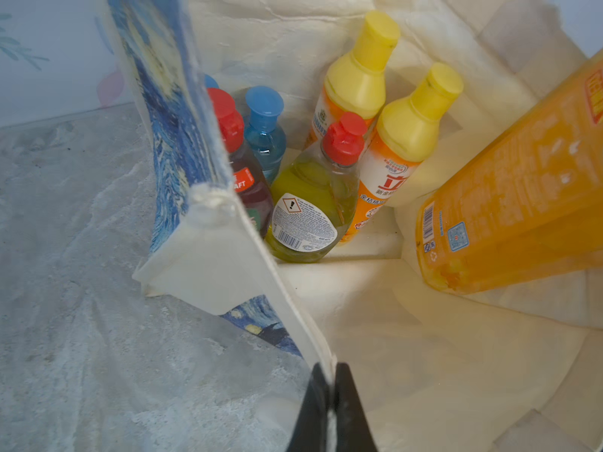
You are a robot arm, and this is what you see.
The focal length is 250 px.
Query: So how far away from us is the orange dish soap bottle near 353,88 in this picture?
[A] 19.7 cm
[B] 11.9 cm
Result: A
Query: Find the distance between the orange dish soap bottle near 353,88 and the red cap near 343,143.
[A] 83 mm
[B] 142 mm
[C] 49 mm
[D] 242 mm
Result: C
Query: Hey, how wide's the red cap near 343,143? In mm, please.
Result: 28 mm
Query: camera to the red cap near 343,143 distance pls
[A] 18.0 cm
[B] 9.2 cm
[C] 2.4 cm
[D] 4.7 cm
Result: A
